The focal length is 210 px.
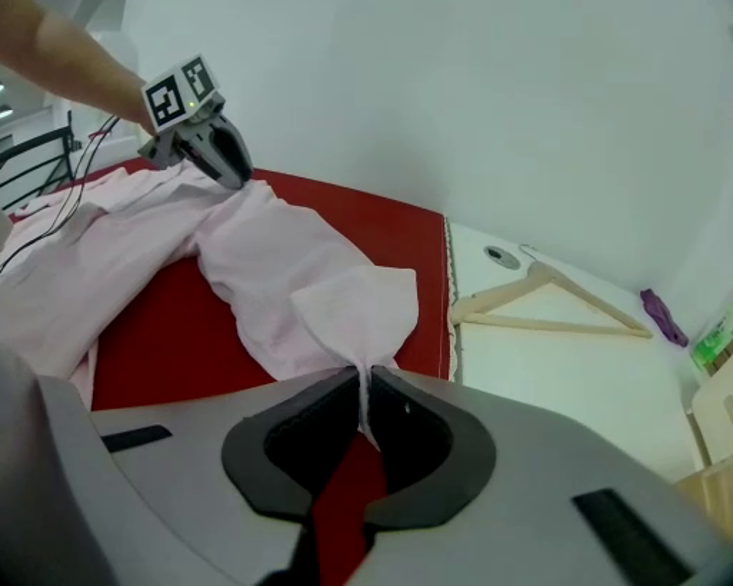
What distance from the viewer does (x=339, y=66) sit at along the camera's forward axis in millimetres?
297

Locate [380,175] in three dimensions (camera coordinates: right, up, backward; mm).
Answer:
(31, 251, -419)

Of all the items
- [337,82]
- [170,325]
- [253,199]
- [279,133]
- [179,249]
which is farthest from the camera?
[279,133]

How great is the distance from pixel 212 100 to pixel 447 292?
39.0 cm

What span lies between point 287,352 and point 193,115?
308 millimetres

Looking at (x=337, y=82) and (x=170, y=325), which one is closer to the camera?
(x=170, y=325)

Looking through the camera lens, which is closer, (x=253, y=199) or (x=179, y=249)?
(x=179, y=249)

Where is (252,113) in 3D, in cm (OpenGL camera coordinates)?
(-29.3, 44.6, -39.8)

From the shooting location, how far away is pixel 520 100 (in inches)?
9.80

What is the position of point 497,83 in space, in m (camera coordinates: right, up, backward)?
(0.240, 0.364, -0.244)

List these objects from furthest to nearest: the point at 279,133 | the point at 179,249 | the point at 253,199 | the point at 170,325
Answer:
1. the point at 279,133
2. the point at 253,199
3. the point at 179,249
4. the point at 170,325

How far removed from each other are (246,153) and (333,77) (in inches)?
10.06

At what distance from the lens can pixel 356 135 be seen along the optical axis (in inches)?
15.00

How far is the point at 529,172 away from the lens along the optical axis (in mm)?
321

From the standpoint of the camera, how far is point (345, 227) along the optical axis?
304 mm

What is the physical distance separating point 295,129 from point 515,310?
55.4 centimetres

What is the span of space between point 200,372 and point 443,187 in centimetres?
46.9

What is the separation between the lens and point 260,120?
405 mm

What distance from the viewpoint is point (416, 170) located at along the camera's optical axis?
39.2 centimetres

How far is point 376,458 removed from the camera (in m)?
0.121

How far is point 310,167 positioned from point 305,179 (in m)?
0.031

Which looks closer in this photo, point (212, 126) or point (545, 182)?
point (212, 126)

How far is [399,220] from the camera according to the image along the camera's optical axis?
357mm
